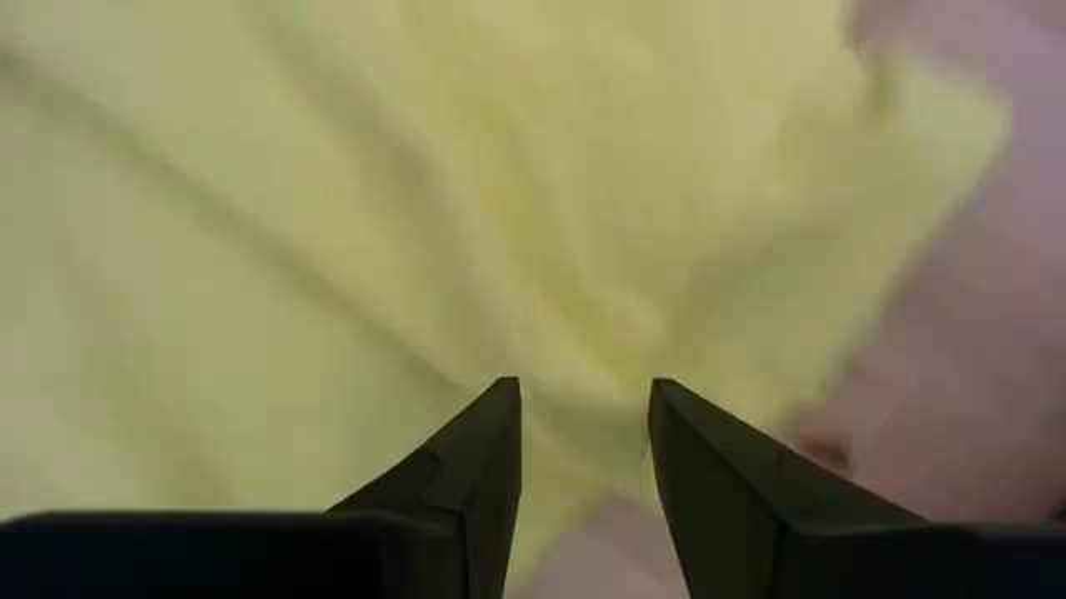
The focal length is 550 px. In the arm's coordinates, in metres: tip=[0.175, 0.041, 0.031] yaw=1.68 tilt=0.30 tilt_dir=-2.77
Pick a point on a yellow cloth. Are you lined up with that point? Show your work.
Yellow cloth: pixel (363, 202)
Where the gripper would land: (586, 361)
Gap right in the image ≈ -0.063 m
Gap up in the image ≈ 0.043 m
Image right, in the arm's axes = (cos(yaw), sin(yaw)) = (cos(1.68), sin(1.68)) = (-0.109, 0.994)
Image up, in the arm's axes = (-sin(yaw), cos(yaw)) = (-0.994, -0.109)
Move = gap right × image right + gap up × image up = -0.063 × (-0.109, 0.994) + 0.043 × (-0.994, -0.109) = (-0.036, -0.067) m
New position = tip + move = (0.175, 0.041) + (-0.036, -0.067) = (0.139, -0.026) m
Distance to move = √((-0.036)² + (-0.067)²) = 0.076 m
Lined up (within 0.02 m)? 0.076 ≥ 0.02, so no
